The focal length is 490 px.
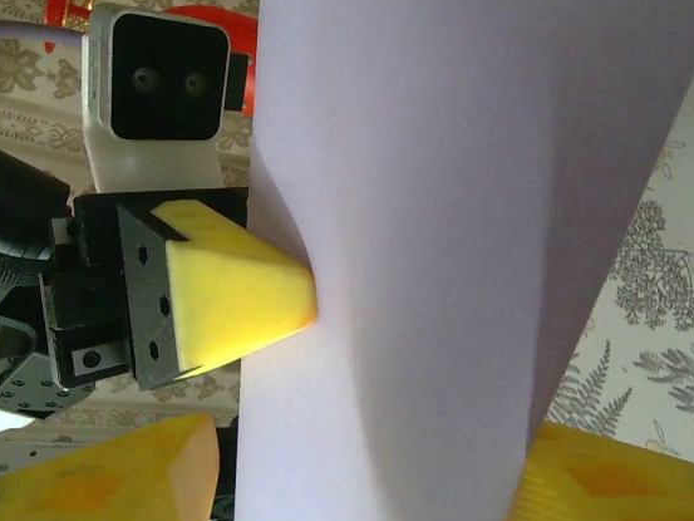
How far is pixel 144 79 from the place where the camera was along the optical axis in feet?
0.54

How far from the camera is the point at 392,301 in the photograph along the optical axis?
9.8 cm

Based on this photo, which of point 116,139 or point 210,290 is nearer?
point 210,290

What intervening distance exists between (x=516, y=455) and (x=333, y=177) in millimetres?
66

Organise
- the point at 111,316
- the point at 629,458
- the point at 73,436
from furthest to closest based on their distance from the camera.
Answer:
the point at 73,436 > the point at 111,316 > the point at 629,458

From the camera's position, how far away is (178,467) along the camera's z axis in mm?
73

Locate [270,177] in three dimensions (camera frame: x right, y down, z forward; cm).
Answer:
(-2.1, -2.2, 13.1)

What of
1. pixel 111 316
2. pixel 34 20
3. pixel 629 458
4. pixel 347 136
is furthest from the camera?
pixel 34 20

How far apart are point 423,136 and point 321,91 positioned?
0.107ft

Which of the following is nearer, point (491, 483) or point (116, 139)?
point (491, 483)

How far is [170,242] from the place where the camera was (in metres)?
0.12

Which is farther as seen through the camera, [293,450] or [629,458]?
[293,450]

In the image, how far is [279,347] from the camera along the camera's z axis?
139 millimetres

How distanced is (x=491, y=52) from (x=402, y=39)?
0.065 feet

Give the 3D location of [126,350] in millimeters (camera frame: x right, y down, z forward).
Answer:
(-78, 32, 171)

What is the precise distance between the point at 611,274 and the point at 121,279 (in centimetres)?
26.2

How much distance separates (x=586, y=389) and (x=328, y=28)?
0.880 ft

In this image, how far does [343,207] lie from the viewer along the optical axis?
107 millimetres

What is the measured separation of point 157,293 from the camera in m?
0.13

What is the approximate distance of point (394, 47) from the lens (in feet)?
0.30

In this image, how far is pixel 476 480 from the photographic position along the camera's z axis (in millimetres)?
84

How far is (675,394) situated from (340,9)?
0.25 metres

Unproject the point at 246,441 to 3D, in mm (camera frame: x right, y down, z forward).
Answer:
(-33, 59, 162)
